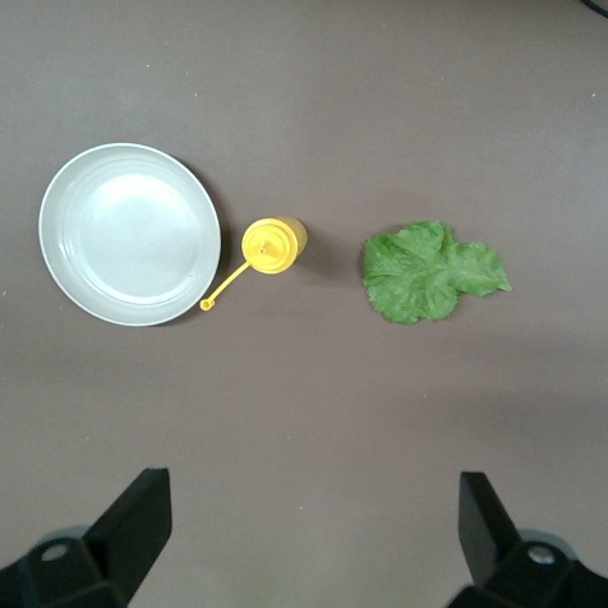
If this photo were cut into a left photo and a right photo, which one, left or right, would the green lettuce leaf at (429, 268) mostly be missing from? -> Left.
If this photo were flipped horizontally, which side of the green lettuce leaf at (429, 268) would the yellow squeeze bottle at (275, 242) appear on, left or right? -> Right.
